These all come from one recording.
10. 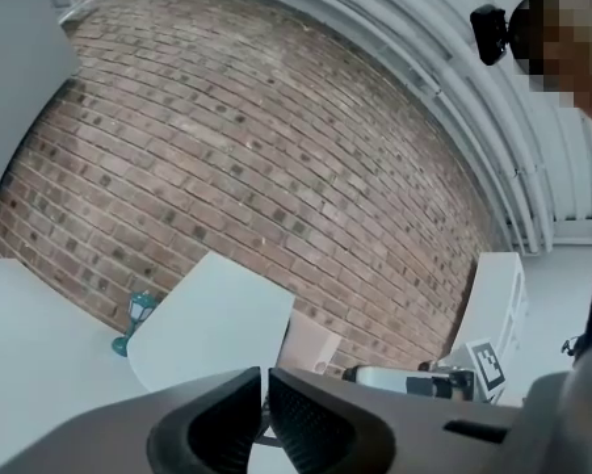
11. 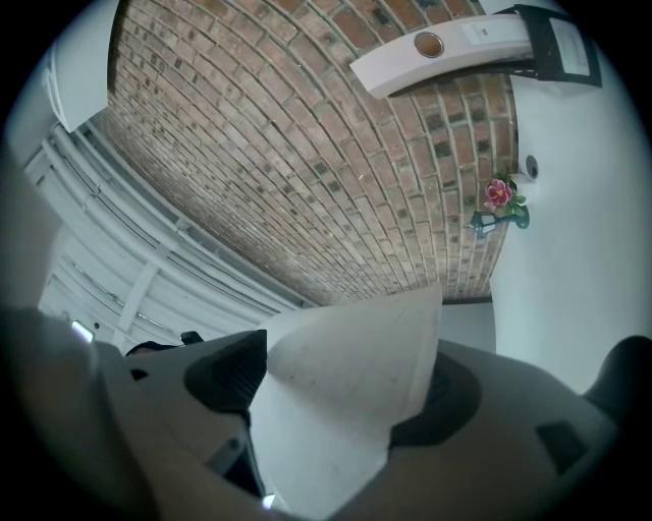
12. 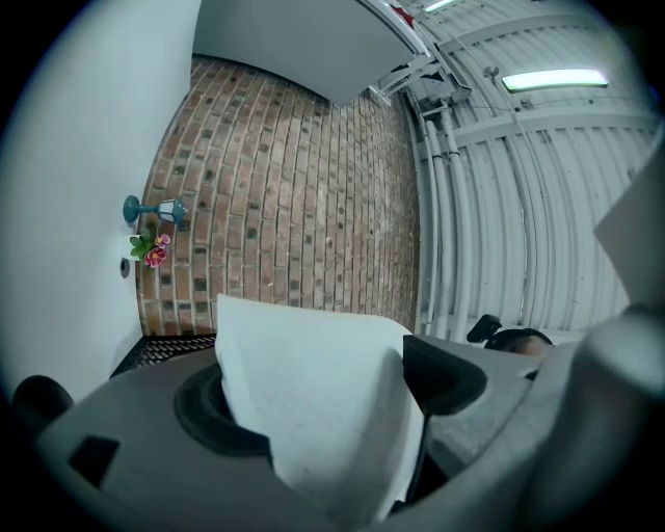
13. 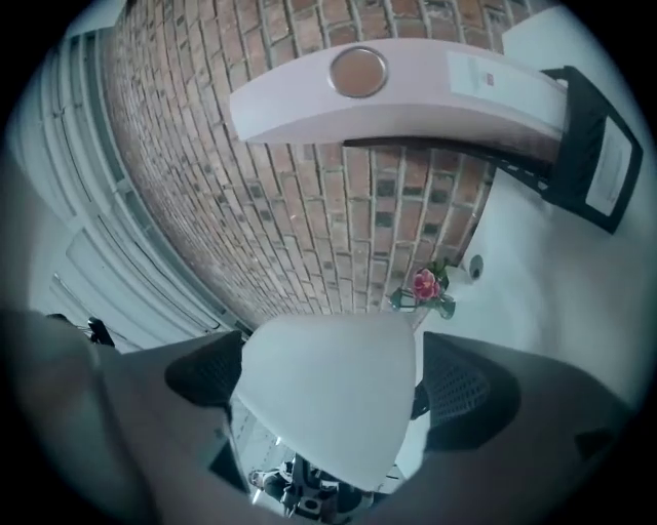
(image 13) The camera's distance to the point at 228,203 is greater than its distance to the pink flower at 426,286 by 15.2 cm.
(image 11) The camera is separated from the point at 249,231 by 91.1 cm.
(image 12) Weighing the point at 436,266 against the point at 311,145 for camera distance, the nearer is the point at 311,145.
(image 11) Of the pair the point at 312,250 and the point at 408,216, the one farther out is the point at 312,250.
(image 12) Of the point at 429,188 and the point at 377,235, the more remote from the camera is the point at 429,188.
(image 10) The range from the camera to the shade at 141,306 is 37.6 cm.
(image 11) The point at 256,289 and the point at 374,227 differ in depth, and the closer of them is the point at 374,227.
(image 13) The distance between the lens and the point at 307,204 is 38.6 cm.
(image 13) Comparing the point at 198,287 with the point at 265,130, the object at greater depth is the point at 198,287.
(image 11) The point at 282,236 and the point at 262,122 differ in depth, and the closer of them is the point at 262,122.
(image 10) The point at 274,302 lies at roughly 25.5 cm from the camera.
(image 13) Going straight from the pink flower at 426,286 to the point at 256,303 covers 109.3 cm.
